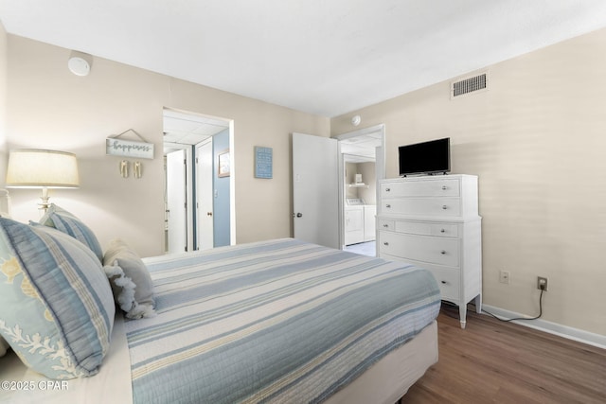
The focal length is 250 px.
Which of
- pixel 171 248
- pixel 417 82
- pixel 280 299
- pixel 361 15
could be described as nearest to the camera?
pixel 280 299

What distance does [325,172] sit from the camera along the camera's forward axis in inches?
154

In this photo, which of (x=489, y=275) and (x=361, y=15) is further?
(x=489, y=275)

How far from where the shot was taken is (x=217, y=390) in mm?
662

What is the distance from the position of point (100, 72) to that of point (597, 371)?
453 cm

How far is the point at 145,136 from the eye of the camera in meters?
2.54

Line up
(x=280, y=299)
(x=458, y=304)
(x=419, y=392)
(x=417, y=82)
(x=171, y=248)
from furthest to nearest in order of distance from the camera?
(x=171, y=248), (x=417, y=82), (x=458, y=304), (x=419, y=392), (x=280, y=299)

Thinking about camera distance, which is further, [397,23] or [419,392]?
[397,23]

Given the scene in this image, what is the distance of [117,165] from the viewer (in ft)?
7.84

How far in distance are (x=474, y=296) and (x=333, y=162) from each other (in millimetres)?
2553

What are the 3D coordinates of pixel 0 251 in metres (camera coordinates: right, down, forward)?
(-0.72, 0.12, 0.59)

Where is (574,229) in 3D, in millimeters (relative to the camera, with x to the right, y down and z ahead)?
(2232, 226, 2029)

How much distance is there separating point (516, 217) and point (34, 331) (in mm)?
3164

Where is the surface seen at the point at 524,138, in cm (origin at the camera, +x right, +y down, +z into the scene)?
(203, -58, 226)

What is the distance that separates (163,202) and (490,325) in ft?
11.2

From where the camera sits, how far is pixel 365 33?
6.48 ft

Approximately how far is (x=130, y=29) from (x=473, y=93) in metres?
3.17

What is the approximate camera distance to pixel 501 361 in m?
1.74

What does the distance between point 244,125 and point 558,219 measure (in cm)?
335

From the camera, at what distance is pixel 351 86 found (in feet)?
9.64

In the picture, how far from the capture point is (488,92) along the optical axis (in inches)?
96.7

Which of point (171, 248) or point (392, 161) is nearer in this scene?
point (392, 161)

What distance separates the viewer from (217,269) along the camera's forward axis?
1.54 metres
